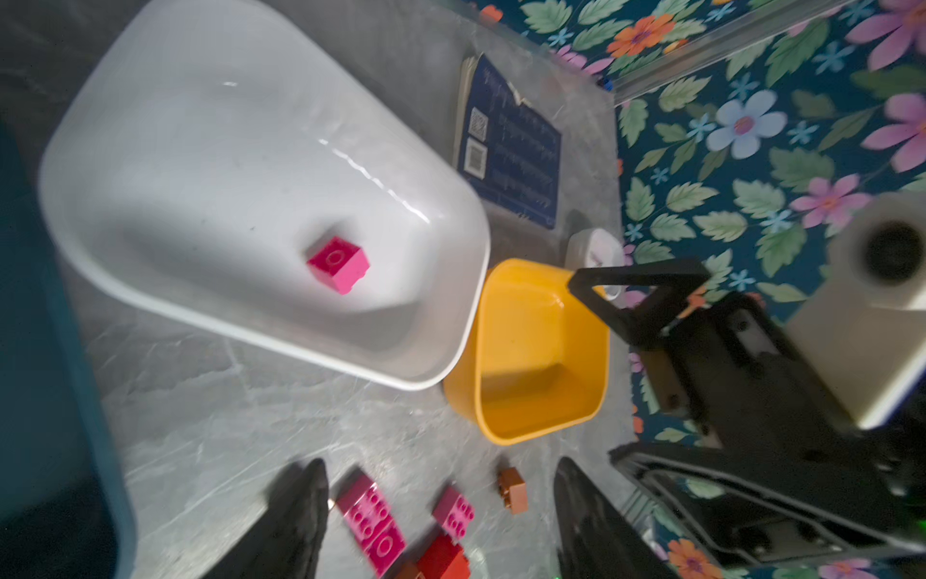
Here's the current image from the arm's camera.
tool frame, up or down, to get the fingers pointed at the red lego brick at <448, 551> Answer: Move down.
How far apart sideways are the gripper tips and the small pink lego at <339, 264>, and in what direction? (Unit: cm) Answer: Approximately 8.0 cm to the left.
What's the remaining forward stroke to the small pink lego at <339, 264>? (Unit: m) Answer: 0.156 m.
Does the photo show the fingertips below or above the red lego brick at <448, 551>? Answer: In the photo, the fingertips are above the red lego brick at <448, 551>.
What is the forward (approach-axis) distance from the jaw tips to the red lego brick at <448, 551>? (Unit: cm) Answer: About 11.0 cm along the axis.
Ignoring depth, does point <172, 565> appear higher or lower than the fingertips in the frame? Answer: In the frame, point <172, 565> appears lower than the fingertips.
